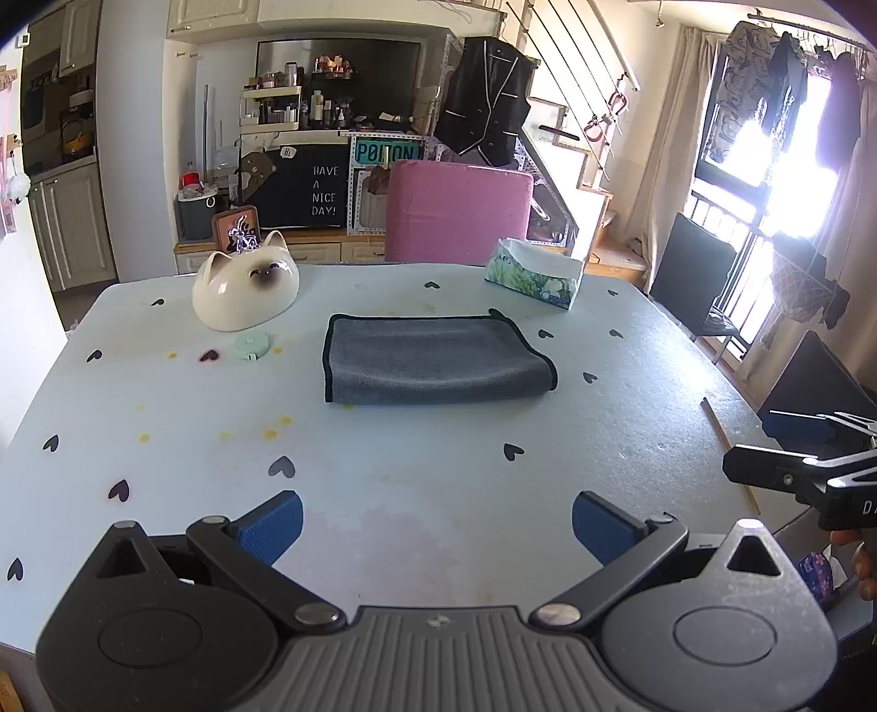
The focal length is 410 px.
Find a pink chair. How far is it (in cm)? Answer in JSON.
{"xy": [458, 211], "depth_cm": 184.4}
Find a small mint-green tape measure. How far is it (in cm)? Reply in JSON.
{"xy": [251, 346], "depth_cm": 50.5}
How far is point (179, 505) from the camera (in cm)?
33.2
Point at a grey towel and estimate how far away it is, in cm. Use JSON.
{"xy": [436, 359], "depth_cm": 53.6}
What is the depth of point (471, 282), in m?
0.745
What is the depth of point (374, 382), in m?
0.461
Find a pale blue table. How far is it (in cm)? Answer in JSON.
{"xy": [417, 493], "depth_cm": 39.3}
